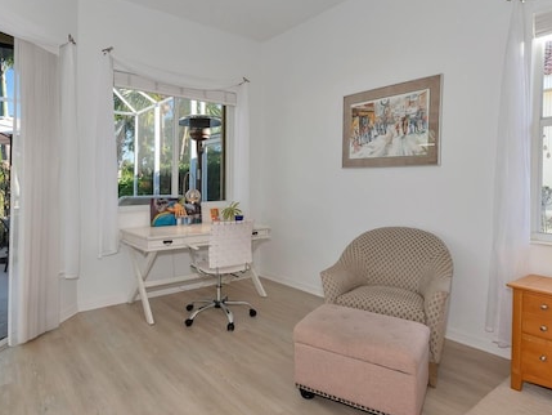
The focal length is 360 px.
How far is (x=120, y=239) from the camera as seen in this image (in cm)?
347

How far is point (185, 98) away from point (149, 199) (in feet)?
4.15

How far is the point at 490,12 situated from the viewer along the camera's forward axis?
278cm

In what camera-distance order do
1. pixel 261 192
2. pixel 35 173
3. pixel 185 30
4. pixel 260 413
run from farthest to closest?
pixel 261 192 > pixel 185 30 > pixel 35 173 > pixel 260 413

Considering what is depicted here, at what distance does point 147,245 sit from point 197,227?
0.74 m

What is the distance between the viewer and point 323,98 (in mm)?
3972

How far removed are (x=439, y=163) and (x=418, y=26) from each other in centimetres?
121

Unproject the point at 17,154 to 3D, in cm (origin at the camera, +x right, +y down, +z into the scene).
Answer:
(-198, -41, 246)

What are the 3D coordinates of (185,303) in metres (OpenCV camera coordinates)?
(-0.97, 1.00, 3.71)

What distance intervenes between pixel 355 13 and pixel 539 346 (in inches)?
123

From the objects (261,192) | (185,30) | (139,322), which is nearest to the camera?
(139,322)

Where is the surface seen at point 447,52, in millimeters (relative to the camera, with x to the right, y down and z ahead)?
(1366, -1271, 3023)

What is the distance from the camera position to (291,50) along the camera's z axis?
14.1ft

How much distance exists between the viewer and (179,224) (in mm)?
3816

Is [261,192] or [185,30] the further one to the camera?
[261,192]

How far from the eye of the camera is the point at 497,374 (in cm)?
263

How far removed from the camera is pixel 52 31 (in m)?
2.63

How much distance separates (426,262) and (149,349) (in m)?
2.19

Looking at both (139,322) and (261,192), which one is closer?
(139,322)

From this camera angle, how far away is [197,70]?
4.05m

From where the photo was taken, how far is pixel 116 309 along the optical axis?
3.38m

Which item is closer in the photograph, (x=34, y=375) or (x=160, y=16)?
(x=34, y=375)

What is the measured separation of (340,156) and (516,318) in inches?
80.2
